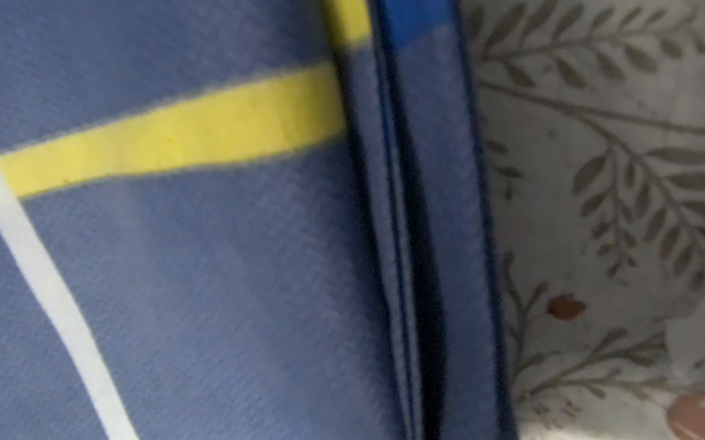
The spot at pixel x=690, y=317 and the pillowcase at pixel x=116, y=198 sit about 4 inches from each other.
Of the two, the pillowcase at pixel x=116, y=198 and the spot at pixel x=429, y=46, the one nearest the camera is the spot at pixel x=429, y=46.
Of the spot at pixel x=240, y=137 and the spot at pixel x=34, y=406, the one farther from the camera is the spot at pixel x=34, y=406.
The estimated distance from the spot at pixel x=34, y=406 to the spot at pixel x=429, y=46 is 5 inches.
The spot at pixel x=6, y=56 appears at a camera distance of 4 inches.
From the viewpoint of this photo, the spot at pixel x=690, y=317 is 3 inches away.
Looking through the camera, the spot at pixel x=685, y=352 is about 3 inches away.
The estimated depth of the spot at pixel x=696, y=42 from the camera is 3 inches.
